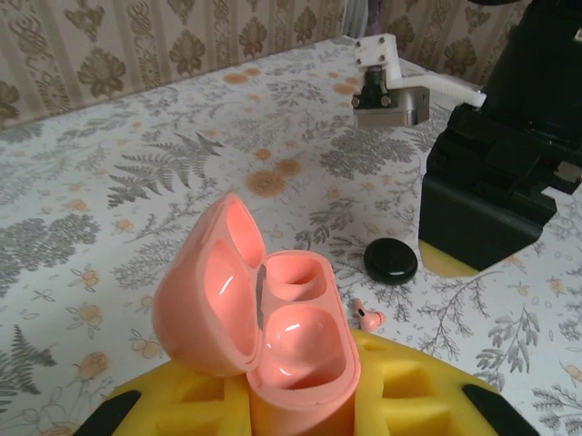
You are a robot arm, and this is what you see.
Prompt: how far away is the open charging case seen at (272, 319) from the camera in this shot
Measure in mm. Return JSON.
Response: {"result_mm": 78}

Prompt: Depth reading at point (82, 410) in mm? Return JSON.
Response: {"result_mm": 229}

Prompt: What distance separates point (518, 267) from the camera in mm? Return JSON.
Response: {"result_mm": 352}

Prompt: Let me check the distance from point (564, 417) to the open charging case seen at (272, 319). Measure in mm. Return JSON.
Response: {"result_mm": 294}

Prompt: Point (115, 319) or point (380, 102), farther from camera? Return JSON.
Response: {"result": "point (115, 319)"}

